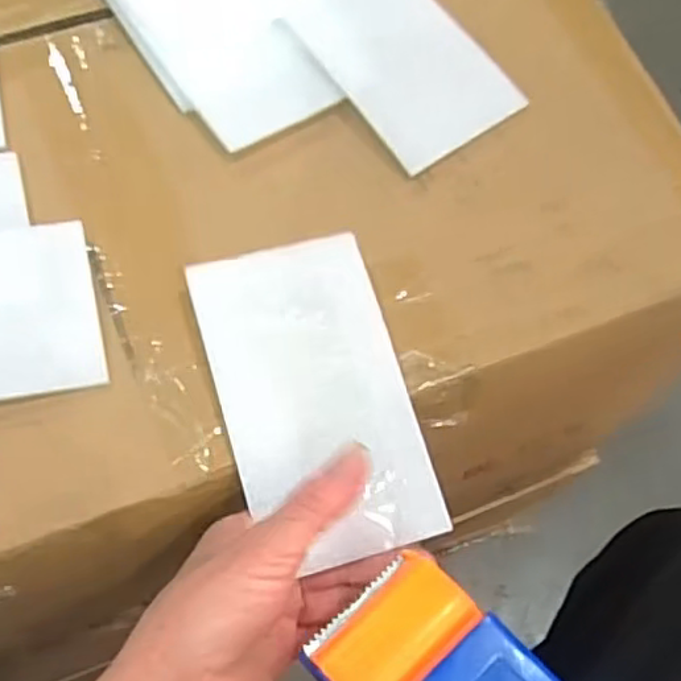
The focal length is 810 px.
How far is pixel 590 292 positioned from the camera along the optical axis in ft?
1.264

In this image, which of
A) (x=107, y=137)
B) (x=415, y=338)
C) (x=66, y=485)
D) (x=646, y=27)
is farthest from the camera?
(x=646, y=27)

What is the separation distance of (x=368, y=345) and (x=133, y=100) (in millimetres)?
183

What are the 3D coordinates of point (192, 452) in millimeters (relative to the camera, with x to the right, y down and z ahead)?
(-64, 49, 342)

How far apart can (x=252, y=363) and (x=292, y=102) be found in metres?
0.147

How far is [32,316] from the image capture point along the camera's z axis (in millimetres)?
368

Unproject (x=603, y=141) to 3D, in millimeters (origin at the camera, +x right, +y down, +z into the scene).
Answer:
(134, -99, 430)

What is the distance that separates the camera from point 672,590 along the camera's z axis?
1.501 feet

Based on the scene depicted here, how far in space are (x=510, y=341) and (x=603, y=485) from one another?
0.717 m

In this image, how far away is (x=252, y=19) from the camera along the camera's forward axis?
0.440 metres

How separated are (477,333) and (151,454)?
156 mm

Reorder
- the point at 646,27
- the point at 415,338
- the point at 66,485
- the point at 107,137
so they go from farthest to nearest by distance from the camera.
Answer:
the point at 646,27 > the point at 107,137 > the point at 415,338 > the point at 66,485

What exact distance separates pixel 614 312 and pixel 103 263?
23.8cm

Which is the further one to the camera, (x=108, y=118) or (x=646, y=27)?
(x=646, y=27)

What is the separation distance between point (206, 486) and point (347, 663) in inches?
4.16

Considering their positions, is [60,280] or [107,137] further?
[107,137]

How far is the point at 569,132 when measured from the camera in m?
0.431

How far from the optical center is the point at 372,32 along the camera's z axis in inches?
17.08

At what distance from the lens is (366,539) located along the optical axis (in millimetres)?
328

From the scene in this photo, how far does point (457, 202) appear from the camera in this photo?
0.410 meters

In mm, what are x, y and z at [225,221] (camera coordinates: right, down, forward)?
(-56, -55, 398)

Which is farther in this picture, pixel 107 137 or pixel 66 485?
pixel 107 137

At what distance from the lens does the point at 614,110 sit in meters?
0.439
